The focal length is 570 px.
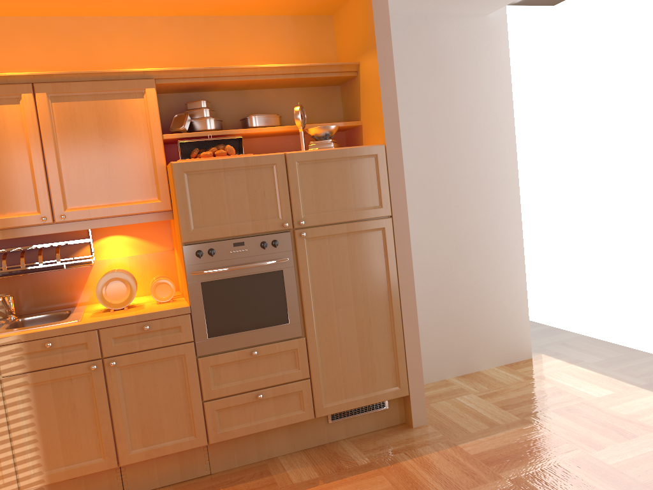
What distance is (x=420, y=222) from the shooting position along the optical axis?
158 inches

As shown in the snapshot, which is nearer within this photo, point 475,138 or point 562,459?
point 562,459

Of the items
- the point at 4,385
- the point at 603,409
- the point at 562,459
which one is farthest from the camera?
the point at 603,409

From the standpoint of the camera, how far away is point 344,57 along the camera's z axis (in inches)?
143

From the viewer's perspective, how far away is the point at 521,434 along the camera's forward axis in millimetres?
3168

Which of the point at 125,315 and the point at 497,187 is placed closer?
the point at 125,315

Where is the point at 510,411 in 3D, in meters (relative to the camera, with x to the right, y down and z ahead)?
(1.13, 1.03, 3.48)

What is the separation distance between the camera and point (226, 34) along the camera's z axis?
3489 millimetres

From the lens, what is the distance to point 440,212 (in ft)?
13.3

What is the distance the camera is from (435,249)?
13.4 ft

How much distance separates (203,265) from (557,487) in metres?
2.01

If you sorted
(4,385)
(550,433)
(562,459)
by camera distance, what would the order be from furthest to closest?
1. (550,433)
2. (562,459)
3. (4,385)

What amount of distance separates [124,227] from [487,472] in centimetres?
241

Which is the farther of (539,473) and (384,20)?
(384,20)

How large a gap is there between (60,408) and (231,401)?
0.83 m

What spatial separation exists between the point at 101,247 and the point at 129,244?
0.50ft

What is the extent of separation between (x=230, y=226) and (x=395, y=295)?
3.43 feet

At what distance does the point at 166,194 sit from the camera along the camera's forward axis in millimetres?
3107

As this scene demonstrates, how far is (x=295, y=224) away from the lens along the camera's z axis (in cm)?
308

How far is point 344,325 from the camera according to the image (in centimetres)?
322

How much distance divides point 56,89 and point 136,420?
174 cm

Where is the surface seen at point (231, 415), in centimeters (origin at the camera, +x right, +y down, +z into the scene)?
(-51, 91, 304)

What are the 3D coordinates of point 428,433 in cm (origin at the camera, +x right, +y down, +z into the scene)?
(60, 110, 331)
